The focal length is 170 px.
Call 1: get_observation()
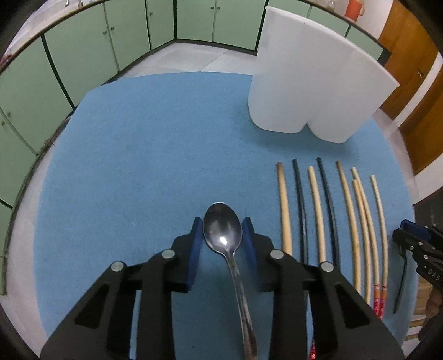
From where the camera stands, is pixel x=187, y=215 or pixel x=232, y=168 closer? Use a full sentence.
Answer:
Measured from the camera, the closer of pixel x=187, y=215 and pixel x=232, y=168 is pixel x=187, y=215.
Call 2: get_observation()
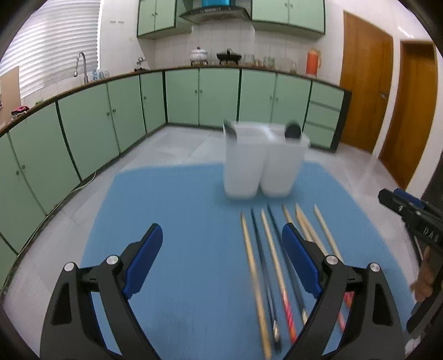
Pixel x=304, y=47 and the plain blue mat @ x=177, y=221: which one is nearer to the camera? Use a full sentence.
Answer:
Of pixel x=304, y=47 and the plain blue mat @ x=177, y=221, the one in front from the camera's view is the plain blue mat @ x=177, y=221.
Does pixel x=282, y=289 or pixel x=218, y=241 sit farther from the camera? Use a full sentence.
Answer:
Looking at pixel x=282, y=289 and pixel x=218, y=241, the one further back is pixel x=218, y=241.
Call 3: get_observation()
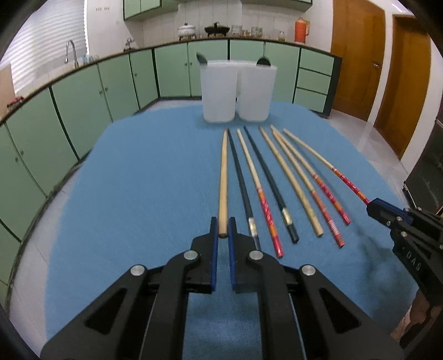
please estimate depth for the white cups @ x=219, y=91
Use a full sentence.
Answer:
The estimated depth of the white cups @ x=219, y=91 from the camera is 285 millimeters.
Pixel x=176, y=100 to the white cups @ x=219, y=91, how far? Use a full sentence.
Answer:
The estimated distance from the white cups @ x=219, y=91 to pixel x=176, y=100 is 1934 millimeters.
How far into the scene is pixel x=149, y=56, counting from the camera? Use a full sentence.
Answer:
Seen from the camera, pixel x=149, y=56 lies at a depth of 1477 millimeters.
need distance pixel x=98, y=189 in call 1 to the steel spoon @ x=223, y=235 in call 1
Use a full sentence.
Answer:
The steel spoon @ x=223, y=235 in call 1 lies at a distance from pixel x=98, y=189 in call 1 of about 121 millimeters.
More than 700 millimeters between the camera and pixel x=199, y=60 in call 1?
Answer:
yes
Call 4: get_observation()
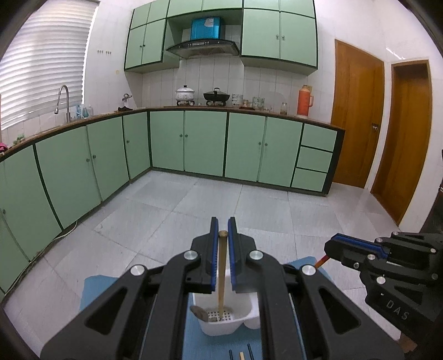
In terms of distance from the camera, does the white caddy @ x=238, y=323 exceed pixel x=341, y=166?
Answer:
no
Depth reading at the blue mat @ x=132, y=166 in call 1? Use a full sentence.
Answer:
Relative to the camera, the blue mat @ x=132, y=166 in call 1 sits at a depth of 143 millimeters.
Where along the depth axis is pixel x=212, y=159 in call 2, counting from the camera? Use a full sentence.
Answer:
Relative to the camera, pixel x=212, y=159 in call 2 sits at a depth of 1413 millimeters.
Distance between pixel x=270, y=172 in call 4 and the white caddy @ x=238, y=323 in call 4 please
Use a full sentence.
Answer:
The real-world distance between pixel x=270, y=172 in call 4 and the white caddy @ x=238, y=323 in call 4 is approximately 1637 millimeters.
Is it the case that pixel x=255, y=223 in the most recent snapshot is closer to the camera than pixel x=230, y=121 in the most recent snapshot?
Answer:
yes
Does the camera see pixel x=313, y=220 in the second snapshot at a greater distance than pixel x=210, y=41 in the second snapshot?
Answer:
no
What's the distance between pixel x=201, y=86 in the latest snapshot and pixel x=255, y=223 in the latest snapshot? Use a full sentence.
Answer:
The distance of pixel x=201, y=86 in the latest snapshot from pixel x=255, y=223 in the latest snapshot is about 1801 millimeters.
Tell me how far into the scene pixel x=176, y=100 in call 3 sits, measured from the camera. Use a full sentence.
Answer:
From where the picture was taken, pixel x=176, y=100 in call 3 is about 1924 millimeters away.
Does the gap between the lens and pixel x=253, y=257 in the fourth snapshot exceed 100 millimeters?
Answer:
no
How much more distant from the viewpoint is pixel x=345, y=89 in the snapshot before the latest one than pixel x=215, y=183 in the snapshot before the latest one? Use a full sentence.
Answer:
The camera's distance to pixel x=345, y=89 in the snapshot before the latest one is greater than its distance to pixel x=215, y=183 in the snapshot before the latest one by 1435 millimeters.
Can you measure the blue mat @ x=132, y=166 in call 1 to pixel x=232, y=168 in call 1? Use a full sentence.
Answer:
A string stretched from the blue mat @ x=132, y=166 in call 1 to pixel x=232, y=168 in call 1 would measure 93 millimeters.
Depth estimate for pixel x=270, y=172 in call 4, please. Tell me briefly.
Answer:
The scene depth at pixel x=270, y=172 in call 4 is 1700 millimeters.
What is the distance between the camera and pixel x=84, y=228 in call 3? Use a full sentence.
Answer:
The range from the camera to pixel x=84, y=228 in call 3 is 160 millimeters.
